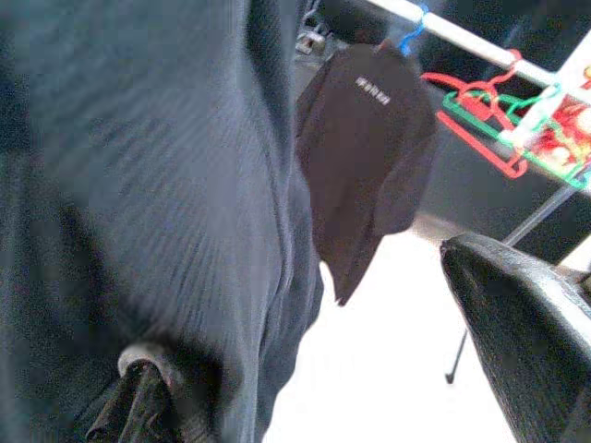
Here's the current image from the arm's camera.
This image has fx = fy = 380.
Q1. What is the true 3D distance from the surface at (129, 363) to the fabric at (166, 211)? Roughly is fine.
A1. 3 cm.

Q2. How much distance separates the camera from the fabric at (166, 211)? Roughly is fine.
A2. 6 cm.

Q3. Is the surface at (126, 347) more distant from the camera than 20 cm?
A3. No.

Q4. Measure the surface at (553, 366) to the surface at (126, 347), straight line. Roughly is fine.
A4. 8 cm.

